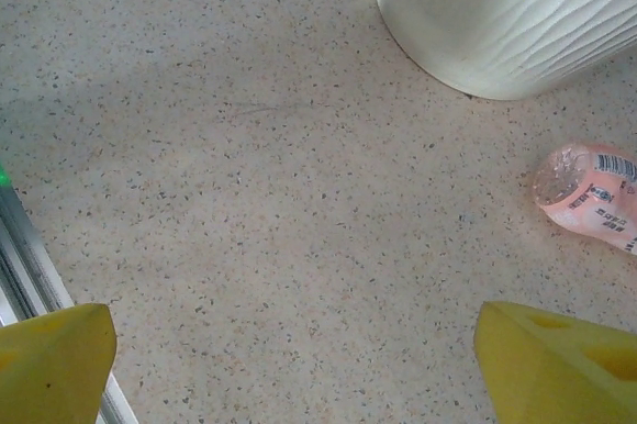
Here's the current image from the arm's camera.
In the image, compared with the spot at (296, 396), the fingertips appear higher.
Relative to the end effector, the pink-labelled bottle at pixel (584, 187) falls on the right.
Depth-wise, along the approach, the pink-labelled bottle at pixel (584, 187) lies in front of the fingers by 20.1 centimeters.
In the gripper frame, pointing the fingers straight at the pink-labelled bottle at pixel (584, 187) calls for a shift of 21.2 centimeters right and 7.8 centimeters down.
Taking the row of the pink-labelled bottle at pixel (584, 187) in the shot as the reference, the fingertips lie below it.
